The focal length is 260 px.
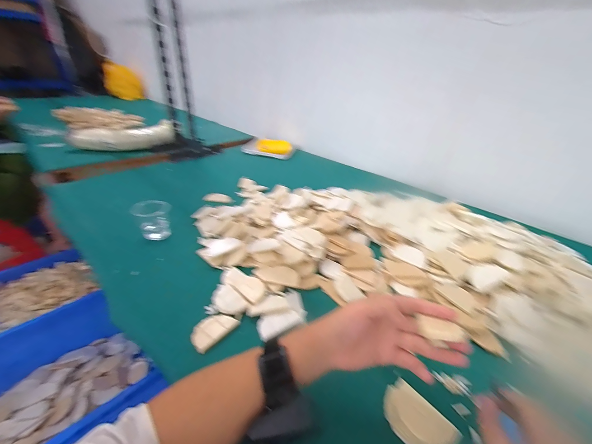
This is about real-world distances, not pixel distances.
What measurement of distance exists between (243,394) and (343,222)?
44.6 cm

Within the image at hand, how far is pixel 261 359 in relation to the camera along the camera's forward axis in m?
0.291

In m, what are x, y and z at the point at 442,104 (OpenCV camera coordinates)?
(0.587, -0.471, 1.029)

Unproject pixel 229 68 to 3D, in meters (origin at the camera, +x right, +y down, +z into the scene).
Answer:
(-0.315, -0.728, 1.217)

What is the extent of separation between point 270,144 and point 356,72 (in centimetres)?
50.3

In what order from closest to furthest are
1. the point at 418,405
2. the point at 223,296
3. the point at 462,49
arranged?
the point at 418,405
the point at 223,296
the point at 462,49

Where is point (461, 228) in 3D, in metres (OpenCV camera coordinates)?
(0.390, 0.015, 0.608)

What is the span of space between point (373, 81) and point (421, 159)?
0.407 meters

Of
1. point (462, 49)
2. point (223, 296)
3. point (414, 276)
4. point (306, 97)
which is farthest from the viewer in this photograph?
point (306, 97)

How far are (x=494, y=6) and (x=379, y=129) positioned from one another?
53.1cm

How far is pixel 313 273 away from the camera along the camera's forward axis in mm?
517

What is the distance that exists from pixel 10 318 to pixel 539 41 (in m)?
2.158

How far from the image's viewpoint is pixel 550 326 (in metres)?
0.432

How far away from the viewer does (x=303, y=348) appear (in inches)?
11.68

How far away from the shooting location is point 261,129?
151.7cm

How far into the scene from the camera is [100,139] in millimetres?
1060

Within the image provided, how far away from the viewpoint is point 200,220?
25.85 inches

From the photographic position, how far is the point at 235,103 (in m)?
1.348

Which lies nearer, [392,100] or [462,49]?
[462,49]

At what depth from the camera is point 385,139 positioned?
123.1 centimetres

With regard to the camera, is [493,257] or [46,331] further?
[46,331]

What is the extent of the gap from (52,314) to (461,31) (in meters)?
1.606

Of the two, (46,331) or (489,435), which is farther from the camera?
(46,331)
